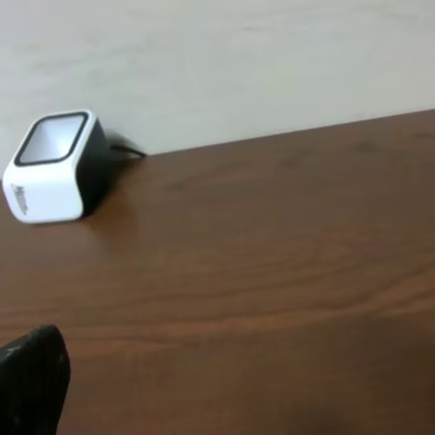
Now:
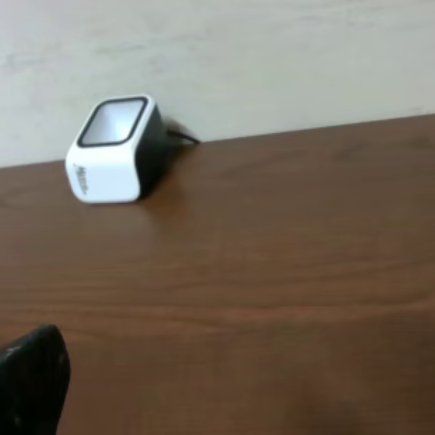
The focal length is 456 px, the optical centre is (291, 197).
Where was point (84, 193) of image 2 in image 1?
[24, 213]
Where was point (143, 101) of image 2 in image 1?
[83, 116]
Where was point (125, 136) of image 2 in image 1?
[65, 153]
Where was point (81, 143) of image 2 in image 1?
[19, 162]
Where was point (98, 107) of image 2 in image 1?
[36, 124]
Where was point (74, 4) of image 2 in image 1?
[6, 19]
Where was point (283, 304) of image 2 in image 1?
[228, 315]
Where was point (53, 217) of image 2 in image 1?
out of view
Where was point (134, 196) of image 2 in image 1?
[78, 214]
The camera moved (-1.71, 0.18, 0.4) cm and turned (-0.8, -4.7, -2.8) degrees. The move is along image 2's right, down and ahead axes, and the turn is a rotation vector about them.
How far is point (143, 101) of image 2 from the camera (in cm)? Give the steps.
Match in image 1: (83, 116)
Lens distortion: small
Corrected for the turn = (83, 116) rotated by (0.8, 4.7, 2.8) degrees = (130, 103)
Parallax in x = 130 - 143 = -13 px
Pixels from centre = 130 - 291 = -161 px
Depth = (focal length * move right - pixels from centre * move ahead) / parallax = (456 * (-1.71) - (-161) * 0.4) / (-13) = (-779.76 - (-64.4)) / (-13) = -715.36 / (-13) = 55.0 cm
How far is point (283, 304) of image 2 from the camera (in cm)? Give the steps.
Match in image 1: (228, 315)
Lens distortion: small
Corrected for the turn = (228, 315) rotated by (0.8, 4.7, 2.8) degrees = (260, 305)
Parallax in x = 260 - 283 = -23 px
Pixels from centre = 260 - 291 = -31 px
Depth = (focal length * move right - pixels from centre * move ahead) / parallax = (456 * (-1.71) - (-31) * 0.4) / (-23) = (-779.76 - (-12.4)) / (-23) = -767.36 / (-23) = 33.4 cm
